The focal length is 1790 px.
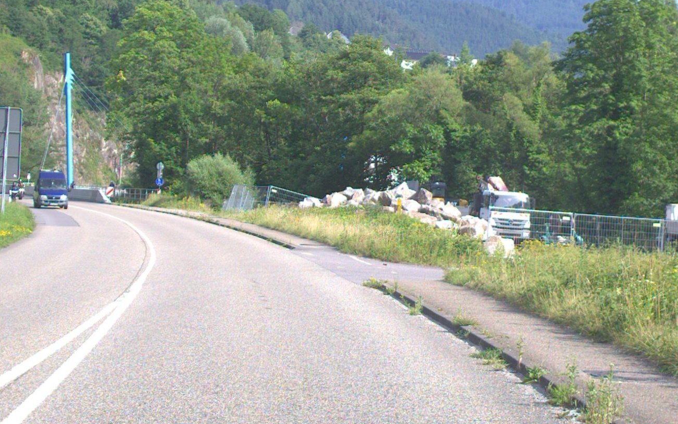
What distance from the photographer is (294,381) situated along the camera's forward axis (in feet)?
50.7

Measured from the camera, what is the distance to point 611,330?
19730mm

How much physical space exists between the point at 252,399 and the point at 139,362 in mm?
3232

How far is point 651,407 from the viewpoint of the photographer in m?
13.2

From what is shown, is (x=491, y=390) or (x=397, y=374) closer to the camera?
(x=491, y=390)

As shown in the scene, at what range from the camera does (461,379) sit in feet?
52.2

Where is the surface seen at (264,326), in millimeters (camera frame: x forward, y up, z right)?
(22059, -1404, -917)

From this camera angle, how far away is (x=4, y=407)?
13347mm

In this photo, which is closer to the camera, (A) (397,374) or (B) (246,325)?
(A) (397,374)

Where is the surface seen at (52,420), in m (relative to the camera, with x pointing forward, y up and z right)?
(12.67, -1.47, -2.03)

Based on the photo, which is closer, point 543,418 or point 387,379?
point 543,418

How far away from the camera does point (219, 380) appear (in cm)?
1546

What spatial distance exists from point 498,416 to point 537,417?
0.30 m

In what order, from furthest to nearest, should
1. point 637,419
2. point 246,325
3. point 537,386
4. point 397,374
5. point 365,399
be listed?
1. point 246,325
2. point 397,374
3. point 537,386
4. point 365,399
5. point 637,419

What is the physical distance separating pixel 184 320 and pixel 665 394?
9799mm

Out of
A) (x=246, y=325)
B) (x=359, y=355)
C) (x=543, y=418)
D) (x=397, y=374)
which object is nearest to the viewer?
(x=543, y=418)

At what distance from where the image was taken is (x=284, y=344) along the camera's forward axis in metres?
19.4

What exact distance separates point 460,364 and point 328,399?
3.23 meters

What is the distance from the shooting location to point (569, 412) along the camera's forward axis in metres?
13.5

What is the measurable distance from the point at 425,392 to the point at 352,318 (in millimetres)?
8975

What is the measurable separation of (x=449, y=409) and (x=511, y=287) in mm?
14337

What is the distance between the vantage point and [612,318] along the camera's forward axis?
19696mm

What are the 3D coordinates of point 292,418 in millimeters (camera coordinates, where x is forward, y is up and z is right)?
(12951, -1486, -341)
